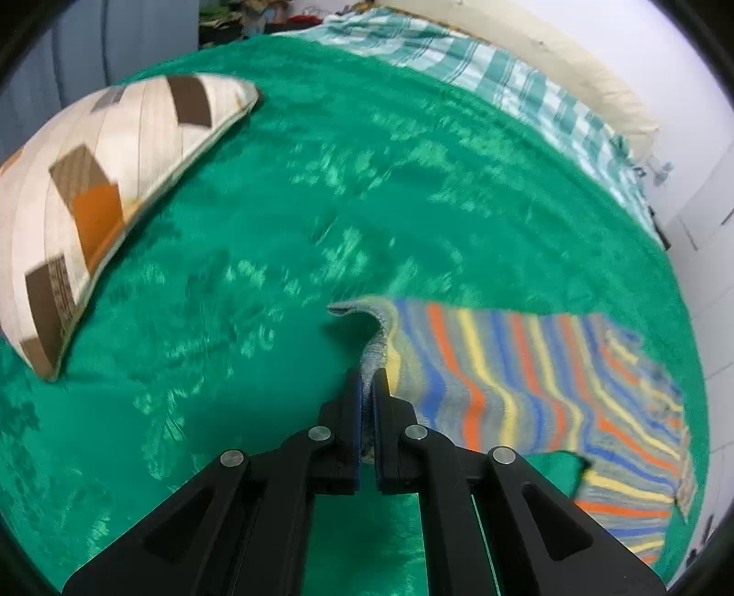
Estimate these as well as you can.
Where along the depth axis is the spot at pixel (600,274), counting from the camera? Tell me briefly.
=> 28.2 centimetres from the camera.
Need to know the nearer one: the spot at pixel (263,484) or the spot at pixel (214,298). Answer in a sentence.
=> The closer one is the spot at pixel (263,484).
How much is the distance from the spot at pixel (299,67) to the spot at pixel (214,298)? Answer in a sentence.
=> It's about 51.5 centimetres.
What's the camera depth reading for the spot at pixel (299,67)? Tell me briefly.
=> Estimated at 39.1 centimetres.
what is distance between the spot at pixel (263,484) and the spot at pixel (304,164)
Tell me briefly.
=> Close to 23.8 centimetres.
